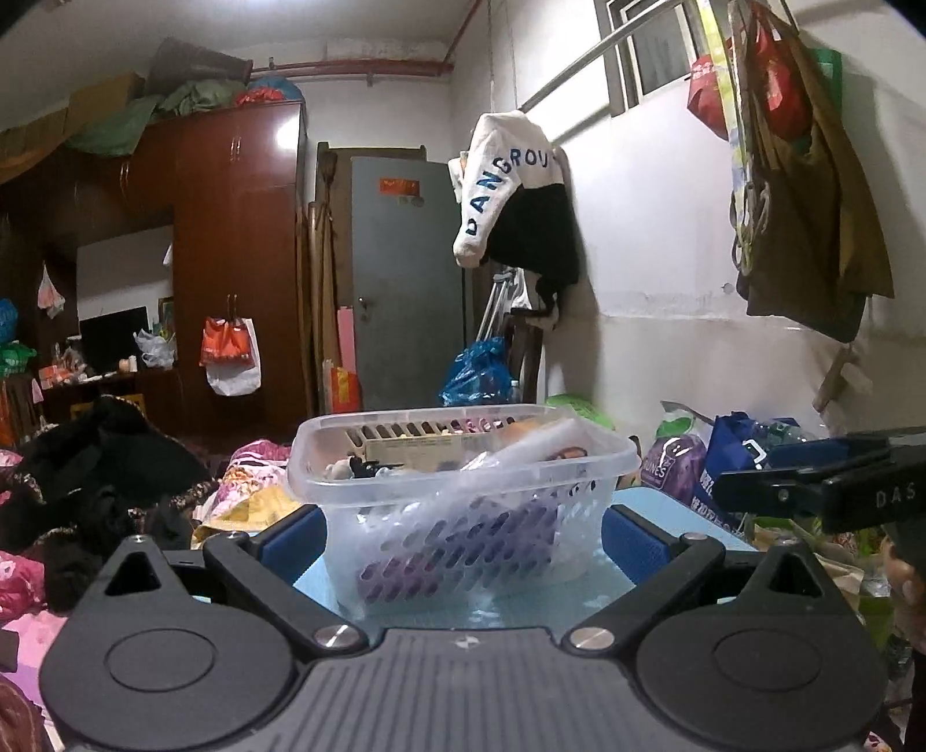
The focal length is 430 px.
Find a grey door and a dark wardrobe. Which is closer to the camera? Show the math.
Grey door: pixel (405, 284), depth ≈ 276.9 cm
Dark wardrobe: pixel (232, 261), depth ≈ 213.6 cm
Compare the depths: 213.6 < 276.9
Closer to the camera: dark wardrobe
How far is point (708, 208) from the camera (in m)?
0.878
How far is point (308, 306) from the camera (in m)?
2.565
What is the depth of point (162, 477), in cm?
106.5
